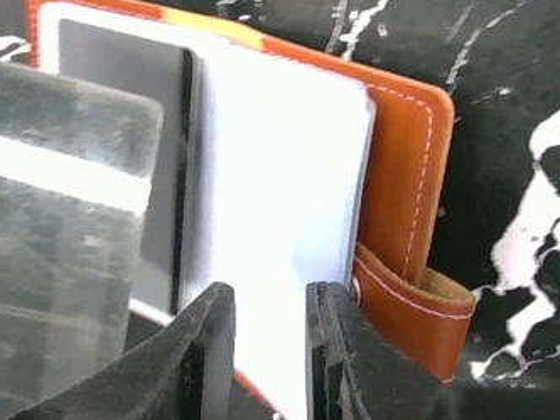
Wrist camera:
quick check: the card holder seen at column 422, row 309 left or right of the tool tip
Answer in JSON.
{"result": "right"}
